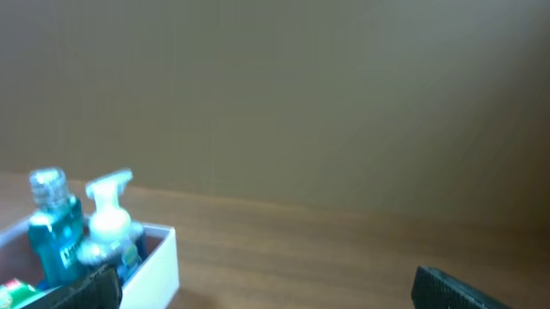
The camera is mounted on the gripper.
Question: Would a move to the left bring the gripper in line with the teal bottle?
Answer: Yep.

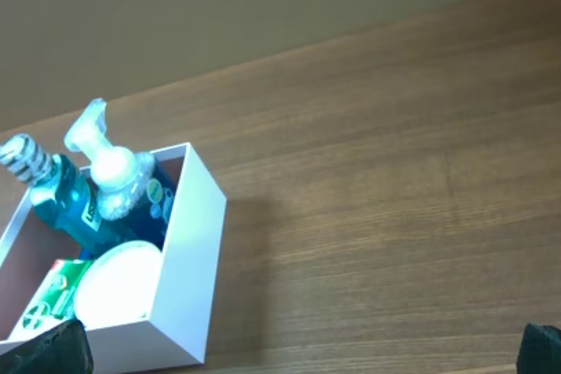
Question: Would a move to the left bring the gripper in line with the teal bottle at x=61, y=193?
Answer: Yep.

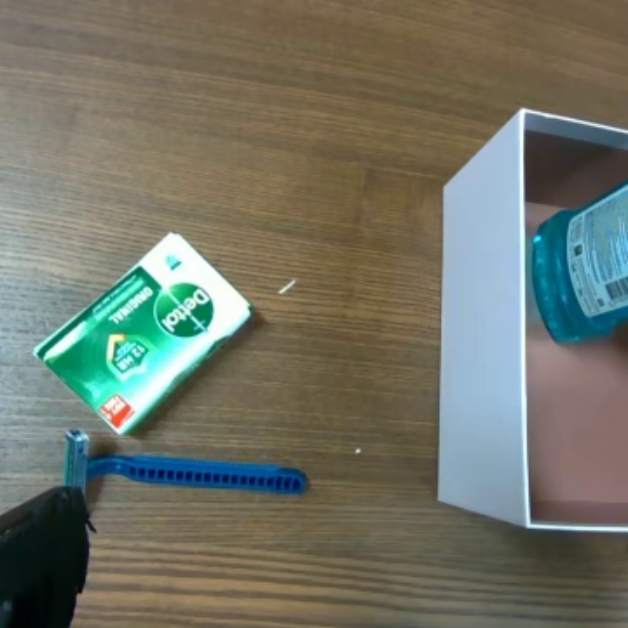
Question: Would a move to the left bring the gripper in line with the green soap carton at x=122, y=354?
Answer: Yep.

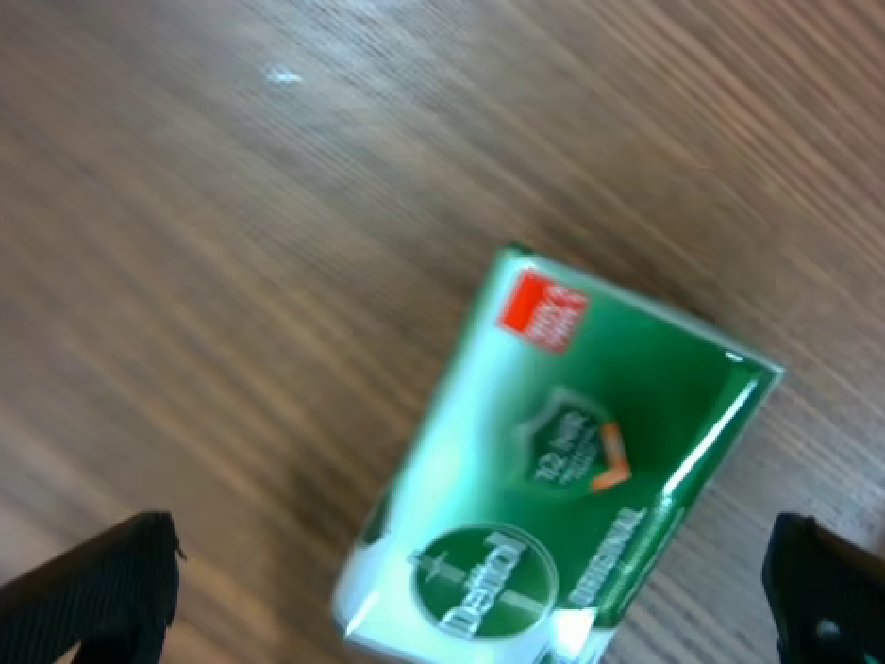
Question: Would a move to the left bring the gripper in line with the green soap packet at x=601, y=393?
Answer: Nope.

